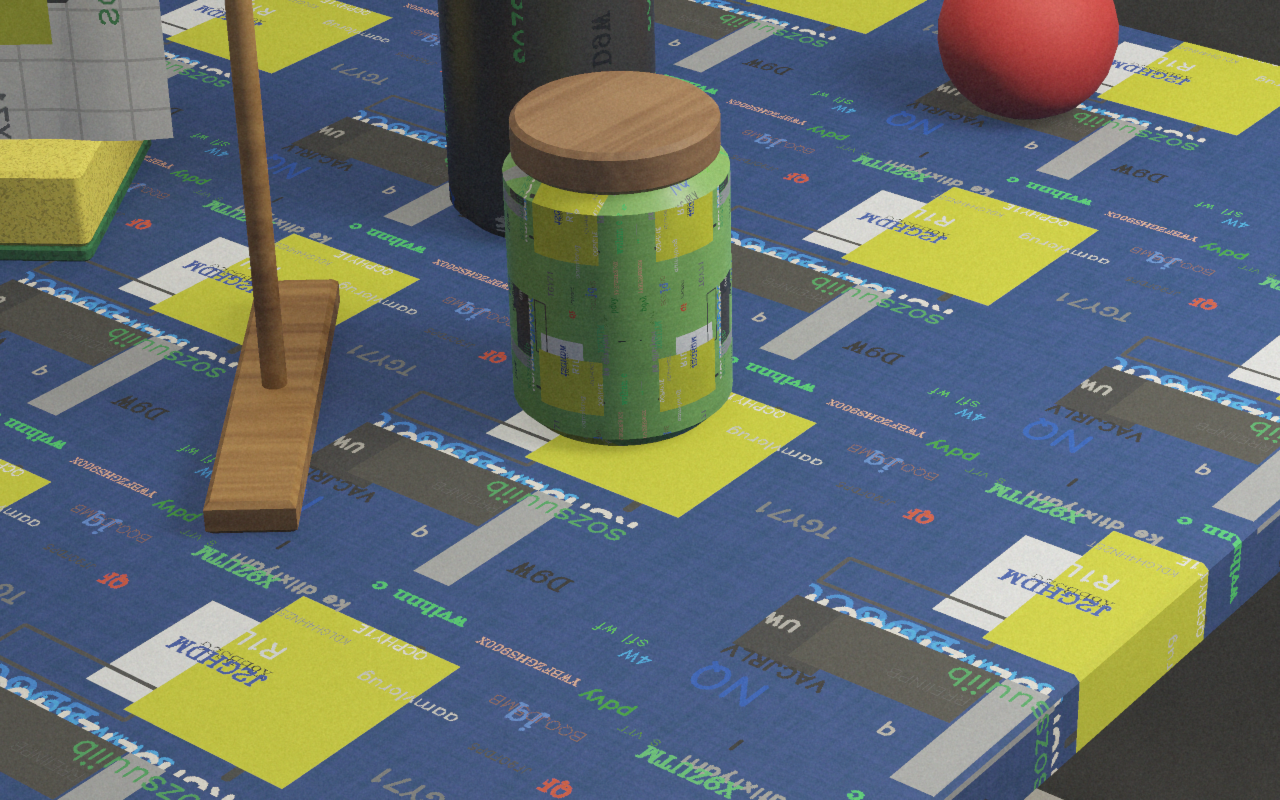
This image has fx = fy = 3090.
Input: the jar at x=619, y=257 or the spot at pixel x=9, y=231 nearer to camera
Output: jar at x=619, y=257
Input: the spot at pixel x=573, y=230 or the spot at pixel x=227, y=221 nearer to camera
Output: spot at pixel x=573, y=230
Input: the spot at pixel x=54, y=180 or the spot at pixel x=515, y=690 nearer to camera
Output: spot at pixel x=515, y=690
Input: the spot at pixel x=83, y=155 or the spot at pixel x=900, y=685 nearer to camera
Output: spot at pixel x=900, y=685
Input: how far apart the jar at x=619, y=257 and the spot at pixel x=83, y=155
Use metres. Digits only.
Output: 0.269
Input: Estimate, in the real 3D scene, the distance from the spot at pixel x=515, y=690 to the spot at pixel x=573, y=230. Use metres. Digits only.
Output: 0.164
